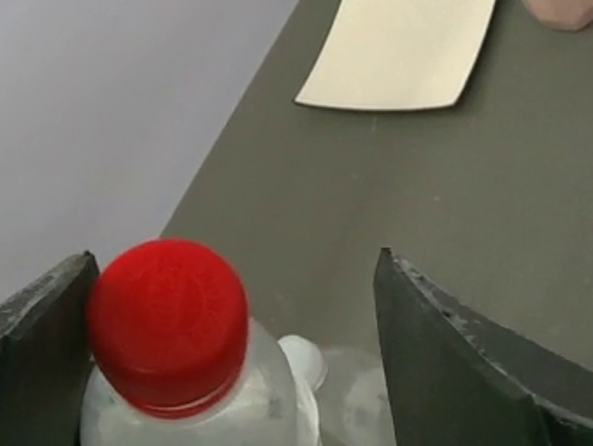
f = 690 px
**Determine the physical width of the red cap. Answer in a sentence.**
My estimate is 3.0 centimetres.

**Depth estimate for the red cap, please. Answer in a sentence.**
It's 13.1 centimetres away.

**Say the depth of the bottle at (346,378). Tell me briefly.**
About 42.9 centimetres from the camera.

